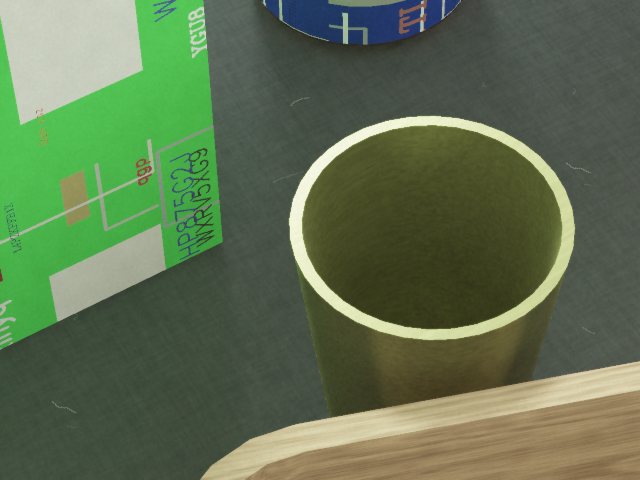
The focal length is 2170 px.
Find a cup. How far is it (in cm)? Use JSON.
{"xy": [428, 261], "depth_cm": 58.9}
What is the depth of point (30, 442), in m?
0.610
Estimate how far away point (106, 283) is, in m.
0.635
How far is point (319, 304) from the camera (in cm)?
52.5
